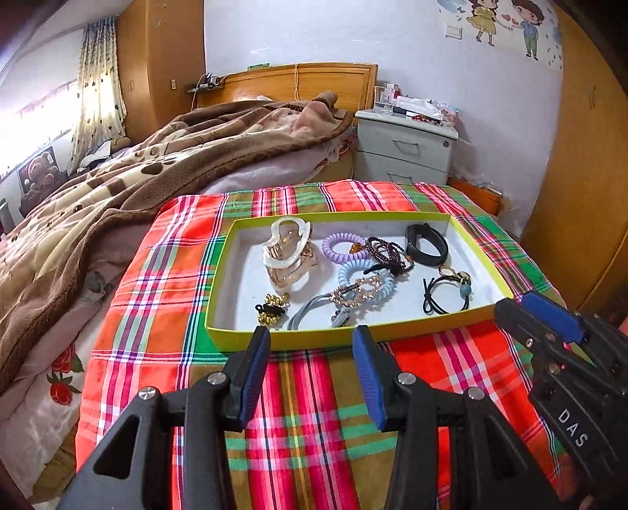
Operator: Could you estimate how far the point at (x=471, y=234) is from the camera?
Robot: ~30 cm
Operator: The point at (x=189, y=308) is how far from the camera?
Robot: ~21 cm
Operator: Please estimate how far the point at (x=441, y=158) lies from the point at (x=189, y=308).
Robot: ~93 cm
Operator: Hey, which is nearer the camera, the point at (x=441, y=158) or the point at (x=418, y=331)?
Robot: The point at (x=418, y=331)
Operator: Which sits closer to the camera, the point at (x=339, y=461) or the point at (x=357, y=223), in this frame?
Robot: The point at (x=339, y=461)
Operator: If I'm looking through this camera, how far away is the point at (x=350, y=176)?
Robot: ~96 cm
